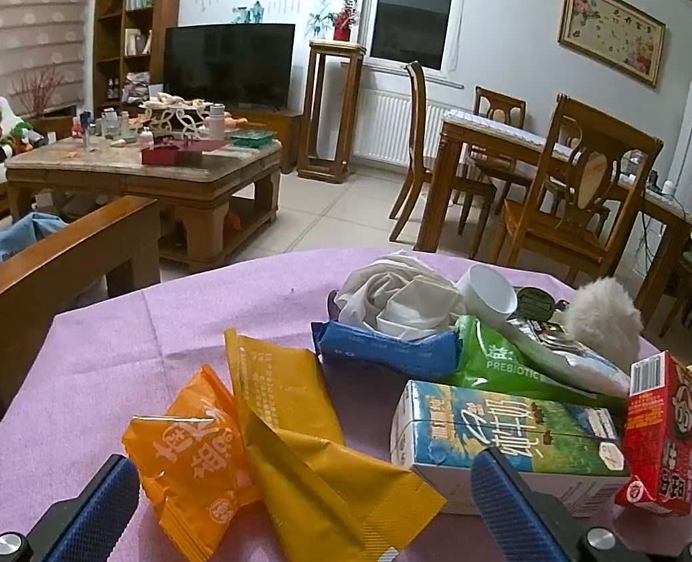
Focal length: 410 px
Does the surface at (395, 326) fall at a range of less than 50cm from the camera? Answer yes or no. Yes
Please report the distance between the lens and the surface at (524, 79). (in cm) Somewhere near 289.0cm.
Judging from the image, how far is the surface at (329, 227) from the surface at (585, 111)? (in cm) ~150.9cm
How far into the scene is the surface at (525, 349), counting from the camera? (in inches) Roughly 8.7in from the viewpoint.
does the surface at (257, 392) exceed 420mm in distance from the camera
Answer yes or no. No
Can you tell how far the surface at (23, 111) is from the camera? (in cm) Around 248.8cm.
